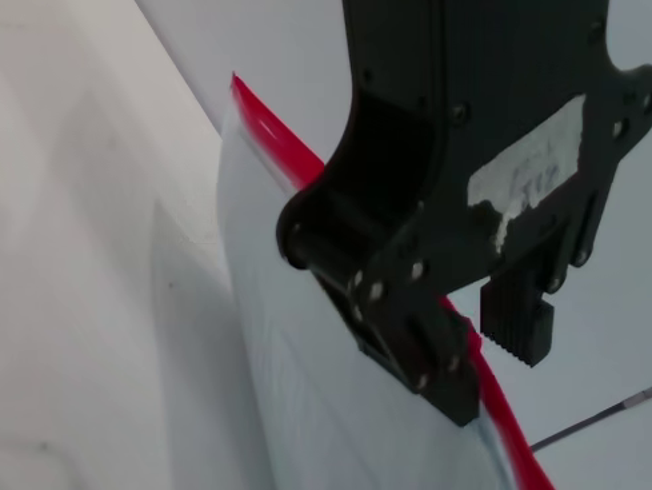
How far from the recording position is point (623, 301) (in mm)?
393

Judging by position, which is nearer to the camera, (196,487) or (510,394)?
(196,487)

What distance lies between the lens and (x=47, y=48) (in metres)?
0.428

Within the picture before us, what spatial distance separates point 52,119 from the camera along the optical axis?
1.319 feet

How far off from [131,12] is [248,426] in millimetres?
274

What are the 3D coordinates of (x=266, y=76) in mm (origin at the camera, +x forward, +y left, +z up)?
(486, 36, 101)

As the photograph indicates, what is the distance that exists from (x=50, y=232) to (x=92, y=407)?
8.4cm

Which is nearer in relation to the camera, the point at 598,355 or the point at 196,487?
the point at 196,487

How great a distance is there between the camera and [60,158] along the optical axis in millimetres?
391

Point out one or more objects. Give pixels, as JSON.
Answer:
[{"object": "document bag", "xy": [338, 462]}]

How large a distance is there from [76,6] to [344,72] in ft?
0.519

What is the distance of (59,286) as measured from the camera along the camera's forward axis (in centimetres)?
34.8

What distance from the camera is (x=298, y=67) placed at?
47.1 centimetres

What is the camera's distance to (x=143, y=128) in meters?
0.451

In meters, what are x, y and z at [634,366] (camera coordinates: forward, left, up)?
(0.396, -0.151, -0.059)

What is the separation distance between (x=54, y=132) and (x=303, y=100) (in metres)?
0.145

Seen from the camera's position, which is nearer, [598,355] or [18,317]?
[18,317]

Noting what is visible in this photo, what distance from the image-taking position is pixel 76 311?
0.347 metres
